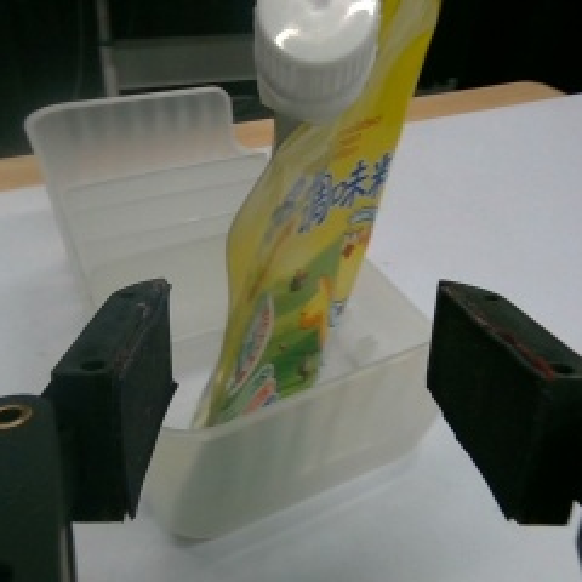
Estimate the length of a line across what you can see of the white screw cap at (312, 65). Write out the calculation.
Real size ≈ 1.9 cm
Endpoints: (255, 65), (372, 65)
Apparent size = 372 - 255 = 117 px
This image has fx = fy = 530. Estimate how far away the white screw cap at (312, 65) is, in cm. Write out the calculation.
Distance = focal length · real size / apparent size = 530 · 1.9 / 117 = 8.6 cm
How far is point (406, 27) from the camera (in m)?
0.168
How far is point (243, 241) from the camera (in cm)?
10.9
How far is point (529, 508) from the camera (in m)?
0.075
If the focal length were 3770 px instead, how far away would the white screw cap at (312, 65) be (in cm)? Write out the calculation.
Distance = focal length · real size / apparent size = 3770 · 1.9 / 117 = 61.2 cm
